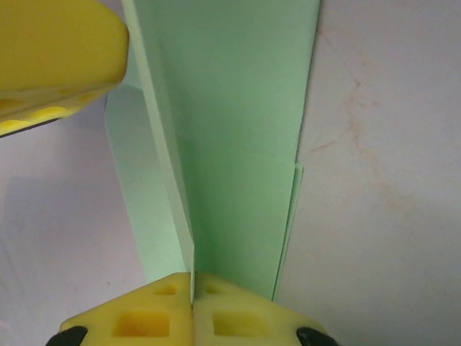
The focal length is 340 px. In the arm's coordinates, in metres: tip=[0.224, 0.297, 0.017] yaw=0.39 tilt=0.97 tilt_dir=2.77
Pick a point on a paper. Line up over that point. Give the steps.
Paper: pixel (246, 125)
Where the gripper would land: (213, 286)
Offset right in the image ≈ 0.015 m
Offset up in the image ≈ 0.045 m
Image right, in the arm's axes = (cos(yaw), sin(yaw)) = (cos(0.39), sin(0.39)) = (0.925, 0.380)
Image up, in the arm's axes = (-sin(yaw), cos(yaw)) = (-0.380, 0.925)
Move = offset right × image right + offset up × image up = 0.015 × (0.925, 0.380) + 0.045 × (-0.380, 0.925) = (-0.003, 0.047) m
New position = tip + move = (0.224, 0.297) + (-0.003, 0.047) = (0.221, 0.344) m
Distance to move = √((-0.003)² + 0.047²) = 0.047 m
Lined up already (within 0.02 m)? 0.047 ≥ 0.02, so no
